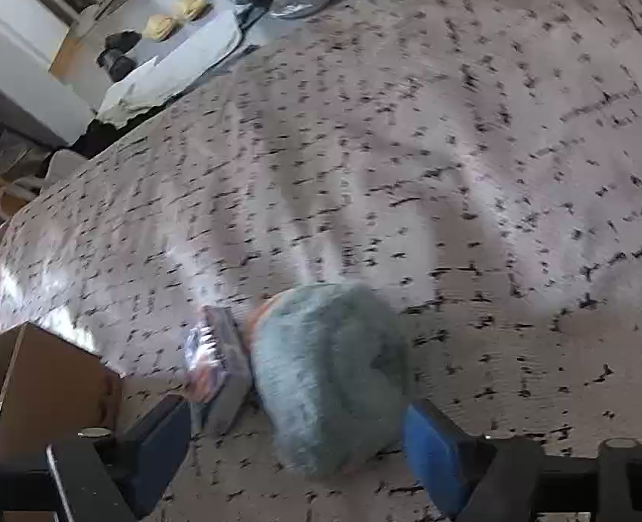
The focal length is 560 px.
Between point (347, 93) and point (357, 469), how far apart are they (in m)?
0.298

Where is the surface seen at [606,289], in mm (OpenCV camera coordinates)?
(140, 14, 252)

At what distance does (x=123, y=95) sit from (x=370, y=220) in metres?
1.786

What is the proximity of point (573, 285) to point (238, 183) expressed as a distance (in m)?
0.294

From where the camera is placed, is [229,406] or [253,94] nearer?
[229,406]

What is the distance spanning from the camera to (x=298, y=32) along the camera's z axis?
20.90 inches

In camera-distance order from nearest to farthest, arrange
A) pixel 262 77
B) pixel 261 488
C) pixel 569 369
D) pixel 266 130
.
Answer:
pixel 569 369, pixel 261 488, pixel 266 130, pixel 262 77

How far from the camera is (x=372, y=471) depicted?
0.897 ft

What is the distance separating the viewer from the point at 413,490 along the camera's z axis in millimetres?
256

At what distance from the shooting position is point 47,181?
1189 millimetres

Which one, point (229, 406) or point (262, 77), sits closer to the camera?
point (229, 406)

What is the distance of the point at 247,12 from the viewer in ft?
5.432

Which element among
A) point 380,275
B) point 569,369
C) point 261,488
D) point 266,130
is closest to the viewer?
point 569,369

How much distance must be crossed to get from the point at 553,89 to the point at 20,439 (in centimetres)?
41.1

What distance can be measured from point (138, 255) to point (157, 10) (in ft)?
7.003

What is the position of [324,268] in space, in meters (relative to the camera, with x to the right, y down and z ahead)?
(0.002, 0.005, 0.369)

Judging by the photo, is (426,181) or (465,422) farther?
(426,181)

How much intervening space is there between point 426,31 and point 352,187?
147 millimetres

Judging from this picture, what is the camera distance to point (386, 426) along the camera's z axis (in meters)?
0.255

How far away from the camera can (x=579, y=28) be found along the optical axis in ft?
1.068

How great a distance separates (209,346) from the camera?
333 millimetres

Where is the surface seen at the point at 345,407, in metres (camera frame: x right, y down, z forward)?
(0.011, 0.064, 0.240)

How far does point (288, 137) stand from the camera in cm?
46.4
